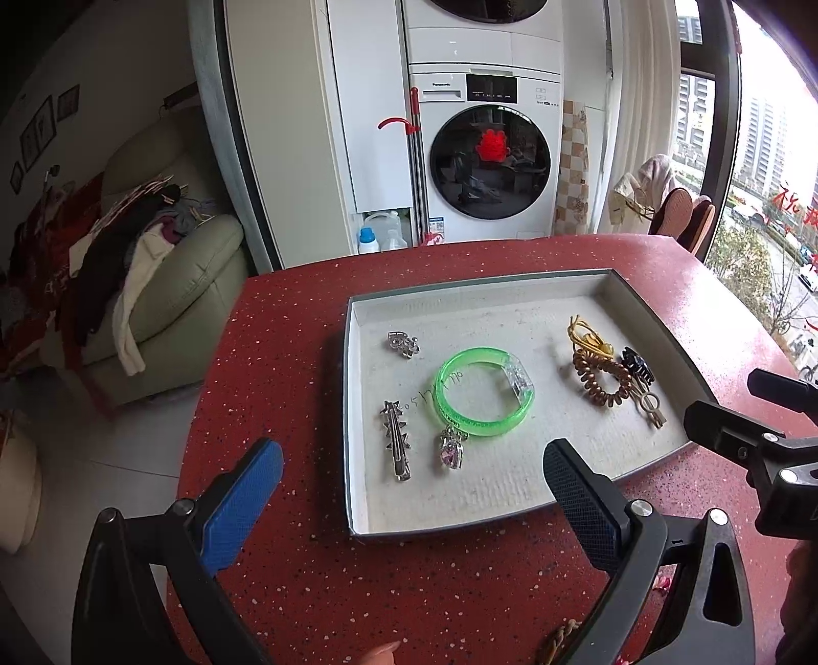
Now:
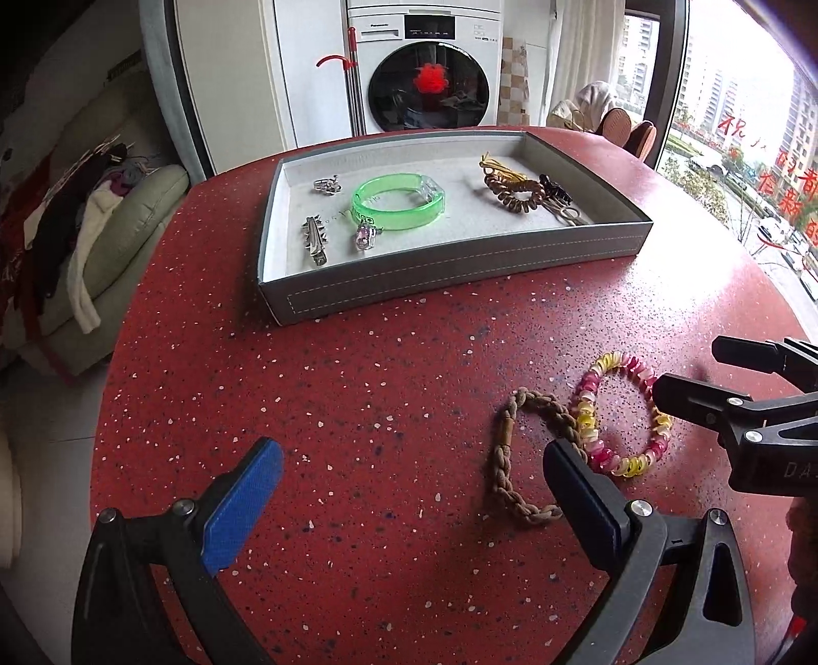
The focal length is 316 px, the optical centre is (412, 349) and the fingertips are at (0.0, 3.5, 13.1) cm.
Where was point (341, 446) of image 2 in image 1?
[421, 657]
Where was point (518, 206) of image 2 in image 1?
[603, 400]
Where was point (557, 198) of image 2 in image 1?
[639, 377]
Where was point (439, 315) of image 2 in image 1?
[516, 549]
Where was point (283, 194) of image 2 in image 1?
[355, 348]
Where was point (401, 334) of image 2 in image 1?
[480, 569]
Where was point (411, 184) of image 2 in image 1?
[496, 360]
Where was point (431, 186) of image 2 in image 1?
[520, 376]
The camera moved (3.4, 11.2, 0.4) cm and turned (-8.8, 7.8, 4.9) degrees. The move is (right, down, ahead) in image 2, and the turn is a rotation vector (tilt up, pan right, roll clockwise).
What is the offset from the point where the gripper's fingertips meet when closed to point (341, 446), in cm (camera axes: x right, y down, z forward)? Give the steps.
In image 1: (421, 657)
Lens distortion: too large to triangulate
Depth ~ 13.6 cm
Right of the camera ~ -3.2 cm
Down from the camera ~ 4.4 cm
Offset = (right, down, depth) - fingertips = (-3.2, 4.4, 13.6) - (0.0, 3.5, 13.1) = (-3.2, 0.9, 0.5) cm
Between the fingers? maybe
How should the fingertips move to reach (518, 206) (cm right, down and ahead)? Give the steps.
In image 1: (603, 400)
Lens distortion: too large to triangulate
Depth ~ 23.1 cm
Right of the camera ~ 8.7 cm
Down from the camera ~ -11.7 cm
Offset = (right, down, depth) - fingertips = (8.7, -11.7, 23.1) - (0.0, 3.5, 13.1) = (8.7, -15.2, 10.0) cm
Between the fingers? no
